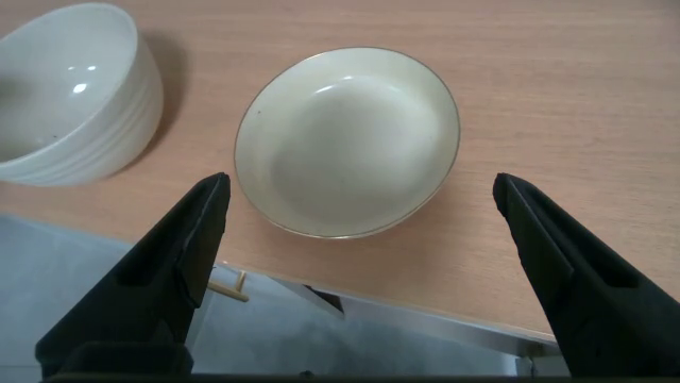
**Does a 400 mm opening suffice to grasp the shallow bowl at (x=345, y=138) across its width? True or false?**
True

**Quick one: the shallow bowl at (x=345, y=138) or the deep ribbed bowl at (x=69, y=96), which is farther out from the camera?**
deep ribbed bowl

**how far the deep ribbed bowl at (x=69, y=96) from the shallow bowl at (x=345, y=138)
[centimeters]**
23.8

